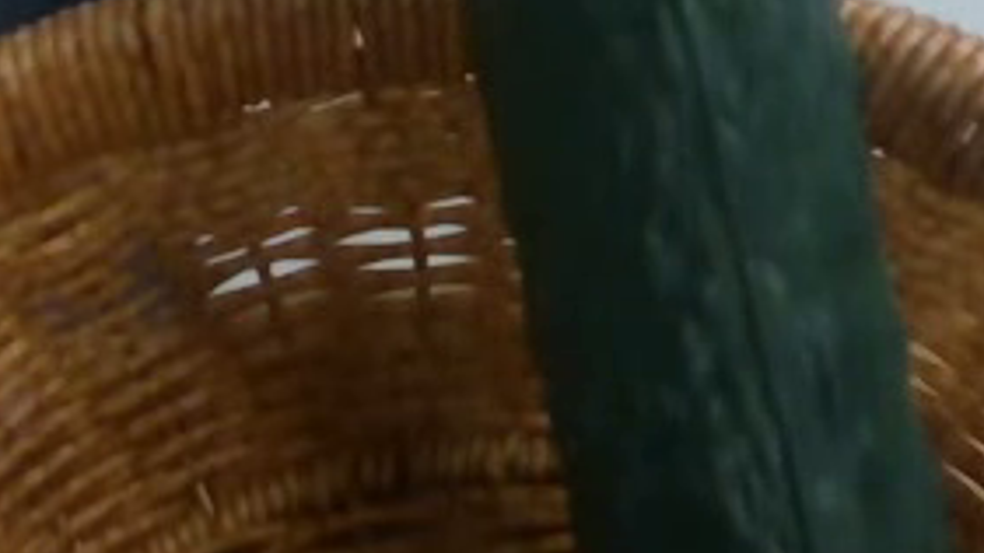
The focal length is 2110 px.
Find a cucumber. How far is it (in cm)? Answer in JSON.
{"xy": [670, 78], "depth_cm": 20.8}
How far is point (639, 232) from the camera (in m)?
0.209
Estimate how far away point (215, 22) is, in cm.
26.1
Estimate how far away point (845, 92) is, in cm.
21.8
